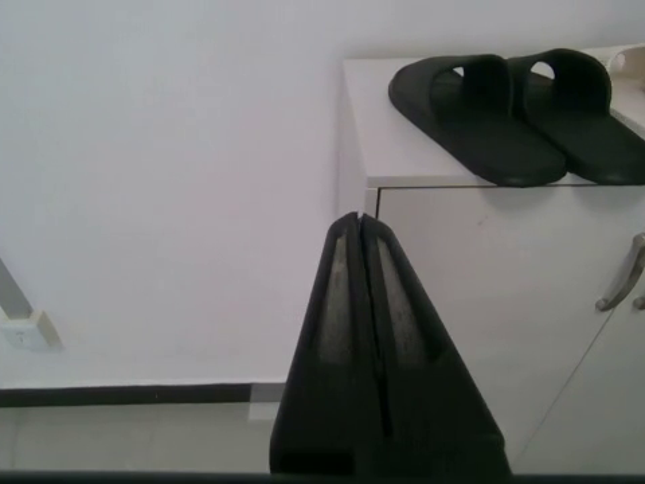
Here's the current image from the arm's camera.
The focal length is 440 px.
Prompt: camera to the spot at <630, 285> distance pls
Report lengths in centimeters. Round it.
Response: 32 cm

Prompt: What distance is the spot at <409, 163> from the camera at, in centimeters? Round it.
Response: 26 cm

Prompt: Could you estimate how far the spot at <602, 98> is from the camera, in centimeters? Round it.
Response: 30 cm

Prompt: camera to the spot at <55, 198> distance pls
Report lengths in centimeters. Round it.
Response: 52 cm

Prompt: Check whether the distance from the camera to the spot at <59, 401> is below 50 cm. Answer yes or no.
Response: no

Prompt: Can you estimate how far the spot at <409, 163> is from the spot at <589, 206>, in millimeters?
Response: 124 mm

